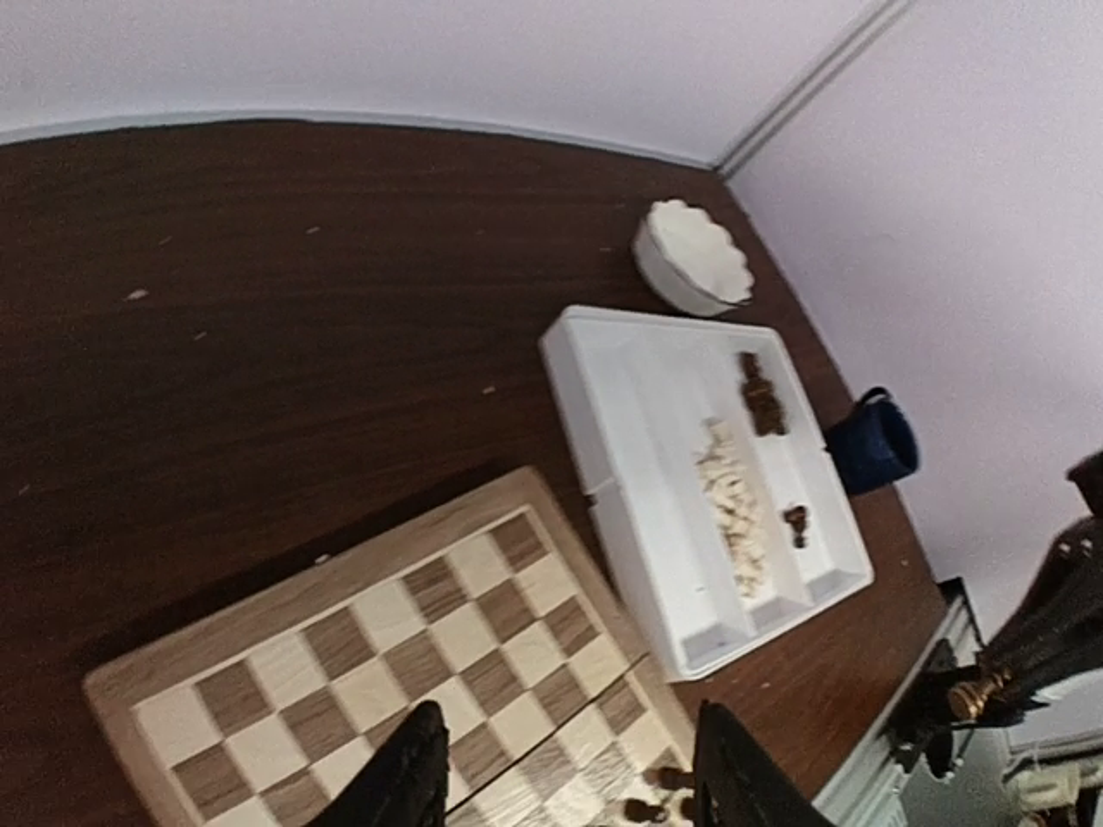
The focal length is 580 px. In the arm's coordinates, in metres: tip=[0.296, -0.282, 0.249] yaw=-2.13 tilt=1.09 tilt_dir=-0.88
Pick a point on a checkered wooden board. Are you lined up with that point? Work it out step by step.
Checkered wooden board: pixel (492, 624)
Spot straight below the gripper: (353, 736)
Gap right in the picture: about 0.069 m
Gap up in the picture: about 0.070 m
Picture right, in the arm's axes = (cos(yaw), sin(yaw)) = (cos(-2.13), sin(-2.13)) = (-0.531, -0.848)
Picture up, in the arm's axes = (-sin(yaw), cos(yaw)) = (0.848, -0.531)
Move = gap right * picture right + gap up * picture up = 0.069 * (-0.531, -0.848) + 0.070 * (0.848, -0.531) = (0.023, -0.096) m
Target = tip + move = (0.296, -0.282) + (0.023, -0.096) = (0.319, -0.378) m
Length of the move = sqrt(0.023^2 + (-0.096)^2) = 0.099 m
Lined up (within 0.02 m)? 0.099 >= 0.02, so no
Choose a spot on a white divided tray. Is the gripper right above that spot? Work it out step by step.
White divided tray: pixel (641, 379)
Spot straight below the gripper: (353, 736)
Gap right in the picture: about 0.188 m
Gap up in the picture: about 0.288 m
Picture right, in the arm's axes = (cos(yaw), sin(yaw)) = (cos(-2.13), sin(-2.13)) = (-0.531, -0.848)
Picture up, in the arm's axes = (-sin(yaw), cos(yaw)) = (0.848, -0.531)
Move = gap right * picture right + gap up * picture up = 0.188 * (-0.531, -0.848) + 0.288 * (0.848, -0.531) = (0.144, -0.312) m
Target = tip + move = (0.296, -0.282) + (0.144, -0.312) = (0.440, -0.594) m
Length of the move = sqrt(0.144^2 + (-0.312)^2) = 0.344 m
Lined up (within 0.02 m)? 0.344 >= 0.02, so no
